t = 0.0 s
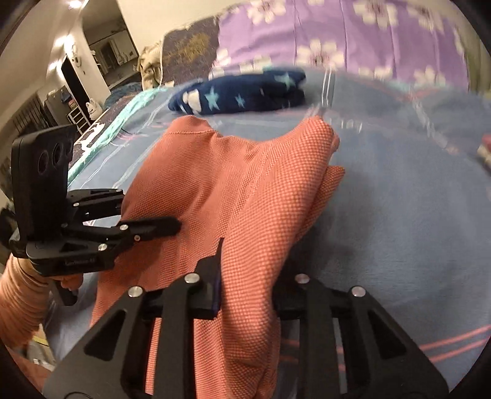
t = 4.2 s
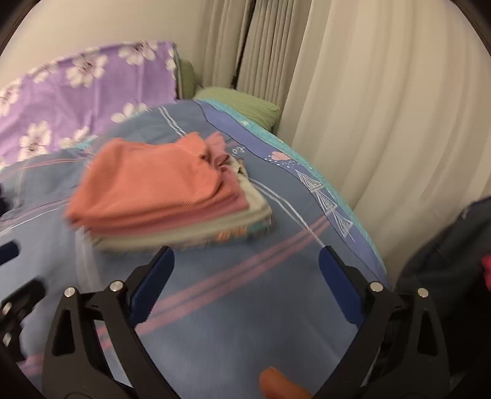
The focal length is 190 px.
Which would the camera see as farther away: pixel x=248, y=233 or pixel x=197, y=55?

Depth comparison of pixel x=248, y=233 and pixel x=197, y=55: the farther is pixel x=197, y=55.

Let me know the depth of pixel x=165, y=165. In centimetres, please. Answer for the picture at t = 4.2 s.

The depth at pixel x=165, y=165 is 21.1 cm.

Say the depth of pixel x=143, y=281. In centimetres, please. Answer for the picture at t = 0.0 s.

The z-distance from the camera to pixel x=143, y=281 is 13.2 cm.

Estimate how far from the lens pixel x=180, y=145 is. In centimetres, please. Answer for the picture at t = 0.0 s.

Seen from the camera, pixel x=180, y=145 lies at a depth of 16.8 cm.

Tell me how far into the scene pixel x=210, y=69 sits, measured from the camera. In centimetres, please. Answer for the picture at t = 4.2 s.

Pixel x=210, y=69 lies at roughly 101.0 cm from the camera.

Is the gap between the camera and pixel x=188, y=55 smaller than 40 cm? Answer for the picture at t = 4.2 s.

no

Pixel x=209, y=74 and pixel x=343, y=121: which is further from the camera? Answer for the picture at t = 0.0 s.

From the camera's viewpoint, the farther of pixel x=209, y=74 and pixel x=343, y=121 is pixel x=209, y=74.

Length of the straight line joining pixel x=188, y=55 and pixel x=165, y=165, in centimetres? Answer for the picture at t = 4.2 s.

Pixel x=188, y=55 and pixel x=165, y=165 are 131.2 cm apart.

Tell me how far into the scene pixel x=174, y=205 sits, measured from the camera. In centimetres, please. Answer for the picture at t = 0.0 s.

Pixel x=174, y=205 sits 15.6 cm from the camera.

